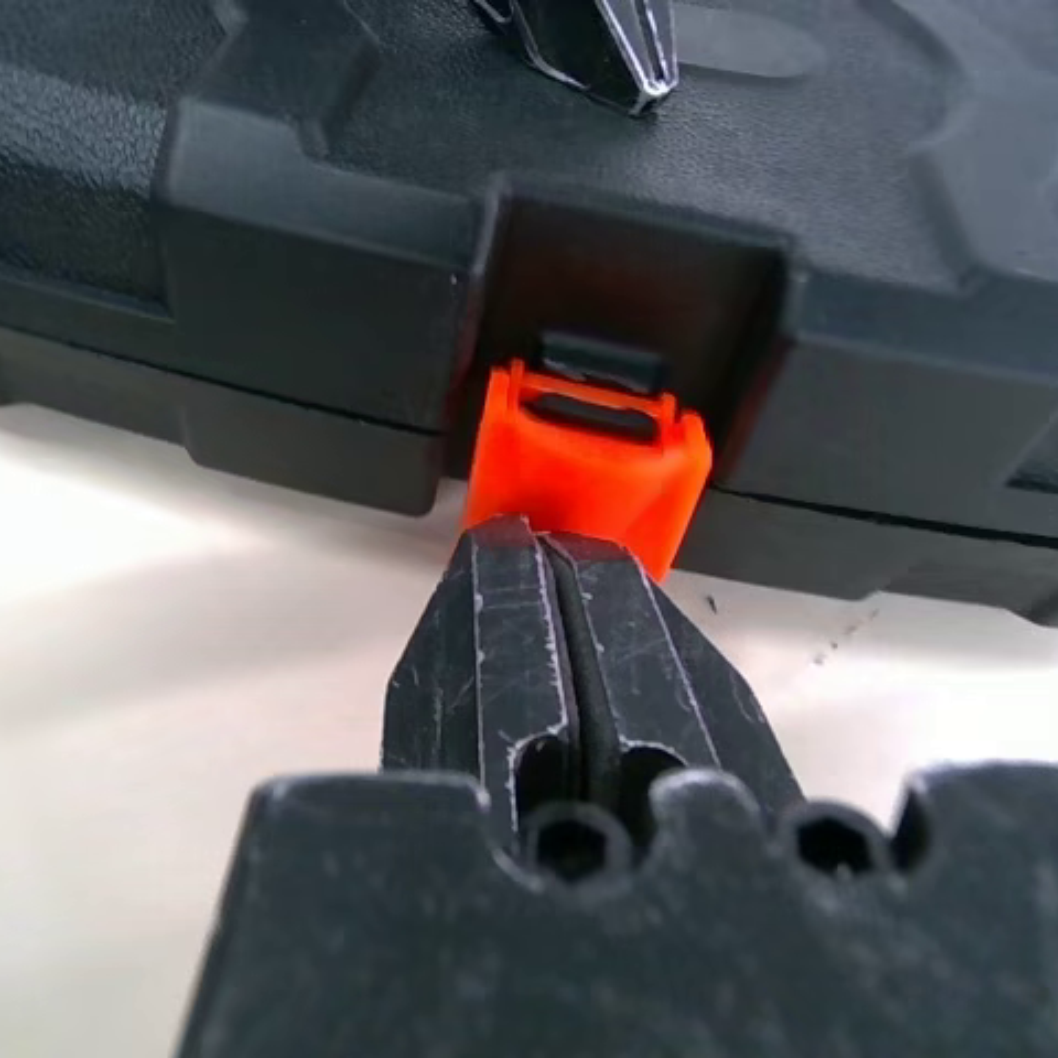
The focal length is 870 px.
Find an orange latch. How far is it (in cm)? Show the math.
Pixel: (585, 455)
Opposite edges: (475, 439), (700, 495)
Apparent size = sqrt((700 - 475)^2 + (495 - 439)^2) = 232 px
Real size: about 2.7 cm
Distance = focal length * real size / apparent size = 870 * 2.7 / 232 = 10.1 cm
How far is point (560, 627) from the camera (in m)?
0.073
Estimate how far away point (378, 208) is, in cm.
9.4
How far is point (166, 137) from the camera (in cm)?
9.5
